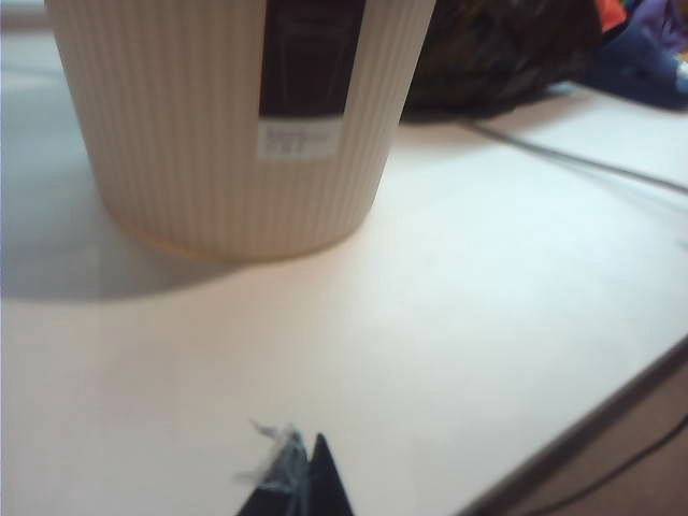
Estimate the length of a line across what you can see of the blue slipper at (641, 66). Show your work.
Real size ≈ 8.2 cm
Edge pixels: (632, 98), (650, 37)
Apparent size = √((650 − 632)² + (98 − 37)²) = 64 px
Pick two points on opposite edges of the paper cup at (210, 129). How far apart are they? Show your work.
Real size ≈ 17.3 cm
Edge pixels: (82, 129), (393, 129)
Apparent size = 393 − 82 = 311 px
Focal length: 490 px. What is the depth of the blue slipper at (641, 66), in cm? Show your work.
Depth = focal length × real size / apparent size = 490 × 8.2 / 64 = 62.8 cm
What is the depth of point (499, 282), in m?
0.321
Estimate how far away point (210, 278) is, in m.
0.280
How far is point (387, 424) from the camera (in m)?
0.226
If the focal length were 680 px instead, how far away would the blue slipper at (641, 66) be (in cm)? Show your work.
Depth = focal length × real size / apparent size = 680 × 8.2 / 64 = 87.1 cm
